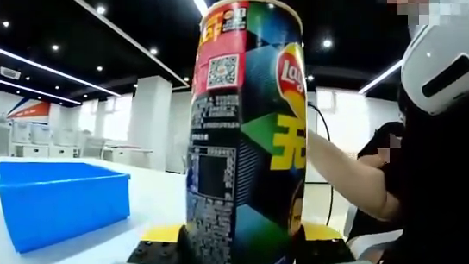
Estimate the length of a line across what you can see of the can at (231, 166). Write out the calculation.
Real size ≈ 5.3 cm
Endpoints: (187, 165), (305, 170)
Size in pixels = √((305 − 187)² + (170 − 165)²) = 118 px
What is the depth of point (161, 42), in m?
3.026
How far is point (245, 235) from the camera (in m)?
0.066
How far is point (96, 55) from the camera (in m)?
2.892
